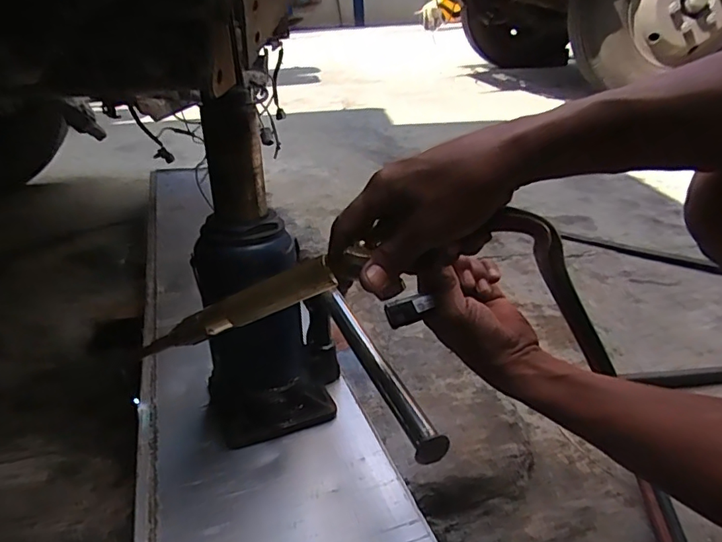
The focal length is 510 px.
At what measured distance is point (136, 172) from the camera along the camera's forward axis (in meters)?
1.94

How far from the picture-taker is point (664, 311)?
0.91m

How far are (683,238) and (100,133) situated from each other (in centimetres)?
120.0

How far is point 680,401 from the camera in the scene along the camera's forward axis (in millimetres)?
346

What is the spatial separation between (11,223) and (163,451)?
1187 millimetres

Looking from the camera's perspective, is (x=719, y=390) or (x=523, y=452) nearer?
(x=523, y=452)

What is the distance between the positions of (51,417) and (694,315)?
1.02 m

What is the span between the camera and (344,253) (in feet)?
1.20

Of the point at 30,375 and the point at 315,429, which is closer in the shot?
the point at 315,429

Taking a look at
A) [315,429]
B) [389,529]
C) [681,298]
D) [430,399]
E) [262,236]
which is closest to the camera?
[389,529]

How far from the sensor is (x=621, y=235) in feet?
3.98

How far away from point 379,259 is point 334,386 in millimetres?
256

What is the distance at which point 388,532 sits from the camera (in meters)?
0.40

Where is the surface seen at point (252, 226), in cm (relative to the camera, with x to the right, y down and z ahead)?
(-9.6, -3.9, 45.1)

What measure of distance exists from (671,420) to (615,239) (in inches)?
38.70

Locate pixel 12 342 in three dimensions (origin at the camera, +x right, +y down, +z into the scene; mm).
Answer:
(-565, 116, 831)

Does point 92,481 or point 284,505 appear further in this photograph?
point 92,481

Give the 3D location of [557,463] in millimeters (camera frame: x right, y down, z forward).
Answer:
(234, 229, 610)

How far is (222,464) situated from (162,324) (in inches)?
11.90

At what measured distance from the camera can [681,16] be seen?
7.416 feet

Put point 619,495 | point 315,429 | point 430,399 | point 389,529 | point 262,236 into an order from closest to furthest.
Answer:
point 389,529 < point 262,236 < point 315,429 < point 619,495 < point 430,399

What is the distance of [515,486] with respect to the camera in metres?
0.57

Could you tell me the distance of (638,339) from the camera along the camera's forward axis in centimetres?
83.2
